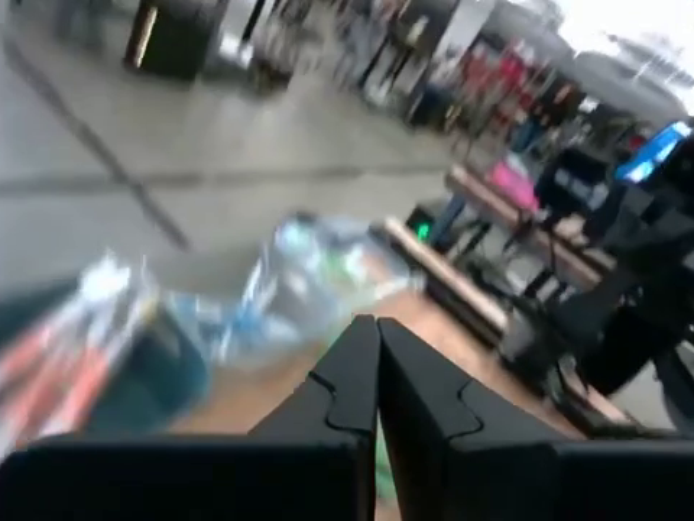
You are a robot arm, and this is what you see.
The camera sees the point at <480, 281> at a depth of 3.0 m.
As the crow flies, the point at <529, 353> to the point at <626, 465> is 0.8 m.
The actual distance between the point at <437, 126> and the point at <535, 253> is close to 4.1 m.
